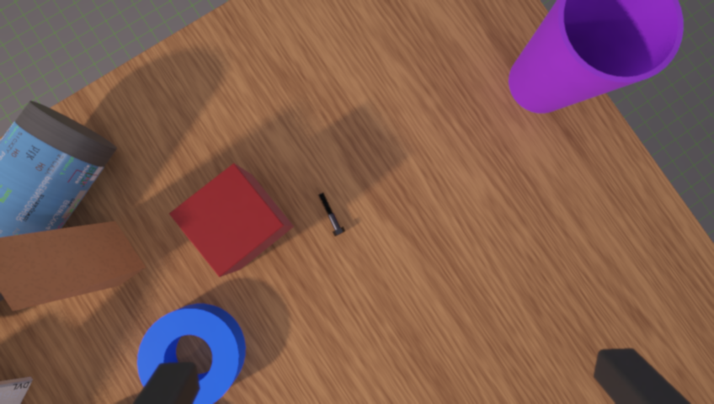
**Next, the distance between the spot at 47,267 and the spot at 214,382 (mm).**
120 mm.

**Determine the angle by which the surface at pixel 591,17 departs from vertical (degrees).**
7 degrees.

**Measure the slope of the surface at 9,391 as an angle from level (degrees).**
66 degrees.

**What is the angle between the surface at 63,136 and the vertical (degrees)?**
58 degrees.

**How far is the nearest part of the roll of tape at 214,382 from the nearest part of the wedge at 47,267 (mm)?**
37 mm.

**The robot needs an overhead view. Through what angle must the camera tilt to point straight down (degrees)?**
5 degrees.

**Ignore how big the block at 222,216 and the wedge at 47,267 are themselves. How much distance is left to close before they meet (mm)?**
50 mm.

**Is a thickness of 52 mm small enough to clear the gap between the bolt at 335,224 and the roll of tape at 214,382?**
Yes.

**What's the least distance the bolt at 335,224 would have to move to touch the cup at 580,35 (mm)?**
160 mm.

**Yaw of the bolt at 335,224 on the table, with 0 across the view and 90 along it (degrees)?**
64 degrees.

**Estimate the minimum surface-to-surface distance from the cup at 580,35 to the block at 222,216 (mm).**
186 mm.

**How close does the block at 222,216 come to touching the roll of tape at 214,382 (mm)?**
30 mm.

